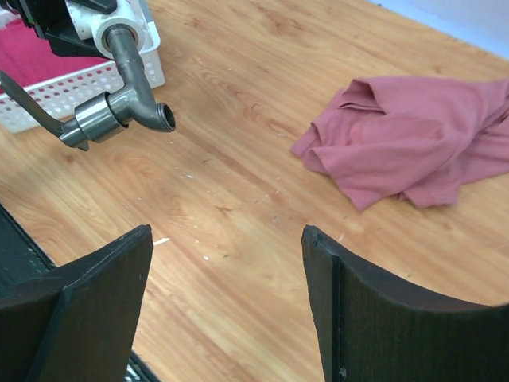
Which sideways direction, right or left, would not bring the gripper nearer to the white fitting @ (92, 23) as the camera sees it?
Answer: right
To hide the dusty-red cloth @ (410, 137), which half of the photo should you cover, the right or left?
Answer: right
